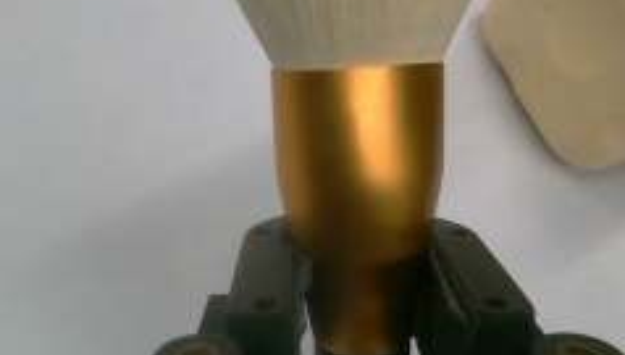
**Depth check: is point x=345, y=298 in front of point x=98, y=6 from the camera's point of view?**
yes

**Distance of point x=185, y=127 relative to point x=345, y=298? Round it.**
roughly 0.11 metres

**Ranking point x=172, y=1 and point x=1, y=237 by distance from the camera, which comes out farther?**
point x=172, y=1

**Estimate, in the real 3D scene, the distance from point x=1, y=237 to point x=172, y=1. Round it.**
roughly 0.10 metres

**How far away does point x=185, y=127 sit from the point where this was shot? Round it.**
roughly 0.18 metres

